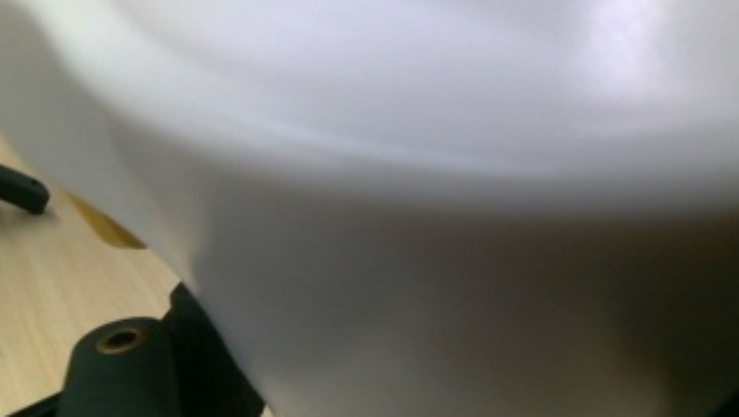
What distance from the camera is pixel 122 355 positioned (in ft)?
0.225

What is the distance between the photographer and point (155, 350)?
0.069m

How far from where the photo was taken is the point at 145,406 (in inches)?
2.38

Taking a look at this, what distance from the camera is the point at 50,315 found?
25.6 cm

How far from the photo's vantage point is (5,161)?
0.329 m

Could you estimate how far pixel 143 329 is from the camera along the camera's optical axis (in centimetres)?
7.3

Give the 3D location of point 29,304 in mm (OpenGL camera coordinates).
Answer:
(-166, -47, -260)

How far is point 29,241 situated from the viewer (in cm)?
28.6

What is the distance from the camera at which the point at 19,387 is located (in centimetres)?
23.4
